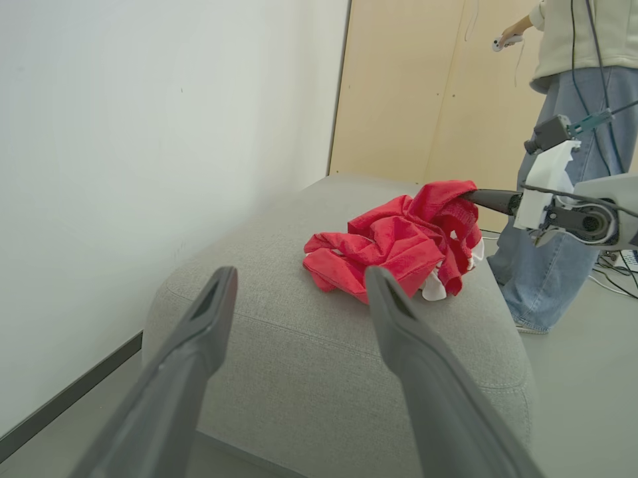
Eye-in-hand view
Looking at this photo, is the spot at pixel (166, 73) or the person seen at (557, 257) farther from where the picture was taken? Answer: The person seen at (557, 257).
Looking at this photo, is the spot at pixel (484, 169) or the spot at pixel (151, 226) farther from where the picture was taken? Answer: The spot at pixel (484, 169).
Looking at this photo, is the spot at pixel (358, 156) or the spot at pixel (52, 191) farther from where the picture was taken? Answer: The spot at pixel (358, 156).
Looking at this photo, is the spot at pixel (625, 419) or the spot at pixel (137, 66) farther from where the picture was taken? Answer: The spot at pixel (625, 419).
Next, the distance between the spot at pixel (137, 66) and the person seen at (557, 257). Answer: 1191 mm.
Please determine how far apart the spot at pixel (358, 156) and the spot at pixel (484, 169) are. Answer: 718 mm.
